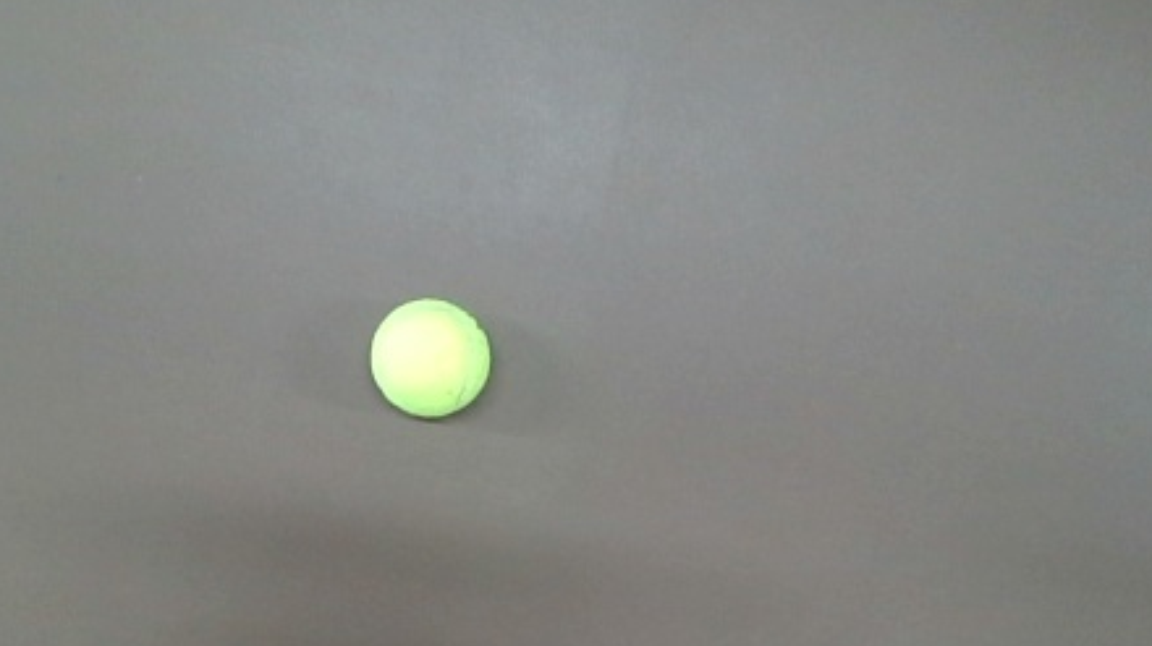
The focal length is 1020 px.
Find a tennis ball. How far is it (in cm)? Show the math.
Position in the image: (428, 343)
Edges: (430, 299), (430, 417)
Apparent size = 417 − 299 = 118 px
True size ≈ 6.6 cm
Distance = focal length × true size ÷ apparent size = 1020 × 6.6 ÷ 118 = 57.1 cm
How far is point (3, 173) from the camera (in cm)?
58.2
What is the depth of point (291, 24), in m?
0.567
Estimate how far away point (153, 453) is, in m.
0.606
